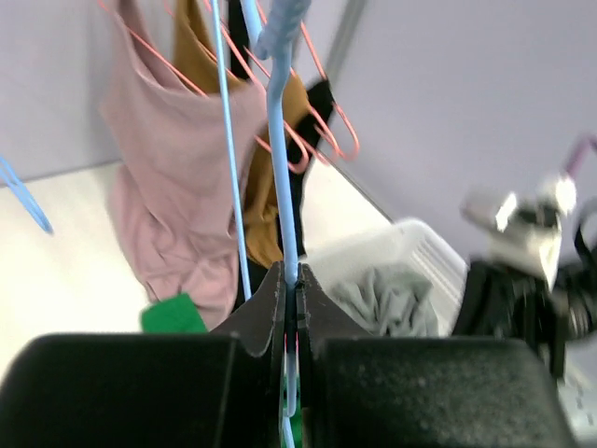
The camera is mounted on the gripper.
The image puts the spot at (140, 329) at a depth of 53.6 centimetres.
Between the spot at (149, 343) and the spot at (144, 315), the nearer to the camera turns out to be the spot at (149, 343).
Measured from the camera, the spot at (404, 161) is 87.6 centimetres away.
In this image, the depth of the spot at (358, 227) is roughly 82.5 centimetres.
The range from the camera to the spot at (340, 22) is 85.2 centimetres.
